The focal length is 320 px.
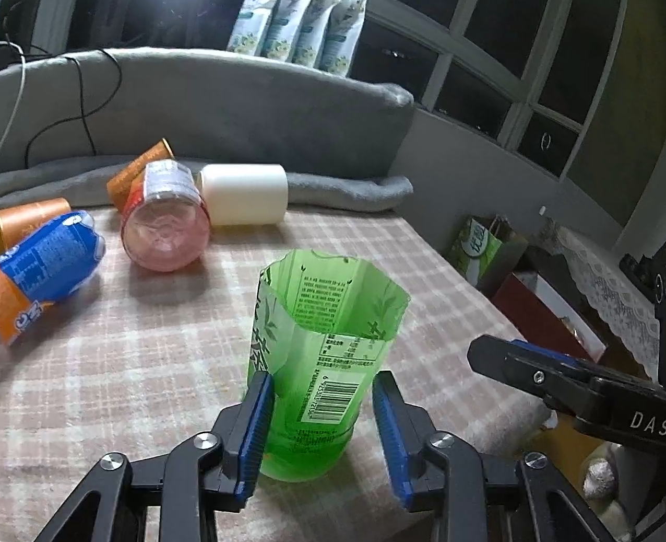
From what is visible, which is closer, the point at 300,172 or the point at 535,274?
the point at 300,172

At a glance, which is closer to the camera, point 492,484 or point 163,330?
point 492,484

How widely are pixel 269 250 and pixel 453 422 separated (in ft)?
0.826

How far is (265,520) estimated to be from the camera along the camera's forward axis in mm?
134

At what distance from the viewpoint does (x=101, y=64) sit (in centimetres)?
25.4

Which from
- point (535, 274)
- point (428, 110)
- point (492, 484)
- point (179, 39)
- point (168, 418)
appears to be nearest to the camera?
point (492, 484)

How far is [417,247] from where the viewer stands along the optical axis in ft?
1.519

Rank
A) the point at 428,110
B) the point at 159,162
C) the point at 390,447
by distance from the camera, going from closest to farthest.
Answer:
the point at 390,447, the point at 159,162, the point at 428,110

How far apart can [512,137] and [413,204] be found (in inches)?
59.30

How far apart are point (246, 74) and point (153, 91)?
0.122m

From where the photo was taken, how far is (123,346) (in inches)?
7.67

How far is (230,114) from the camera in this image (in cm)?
38.3

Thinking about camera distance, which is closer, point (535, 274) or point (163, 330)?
point (163, 330)

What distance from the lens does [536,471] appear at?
5.9cm

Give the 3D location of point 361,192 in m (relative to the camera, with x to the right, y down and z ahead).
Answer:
(0.044, -0.119, 0.476)

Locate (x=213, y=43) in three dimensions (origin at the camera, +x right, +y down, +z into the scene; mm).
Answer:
(-241, -482, 515)

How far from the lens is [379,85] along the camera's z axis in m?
0.477

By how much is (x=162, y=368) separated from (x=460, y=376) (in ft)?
0.823

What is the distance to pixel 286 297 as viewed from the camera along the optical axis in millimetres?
146

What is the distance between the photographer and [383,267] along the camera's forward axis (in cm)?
38.9

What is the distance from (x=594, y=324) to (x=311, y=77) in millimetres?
979

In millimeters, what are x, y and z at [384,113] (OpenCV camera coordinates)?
(85, -257, 476)

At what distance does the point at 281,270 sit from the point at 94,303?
0.193 m
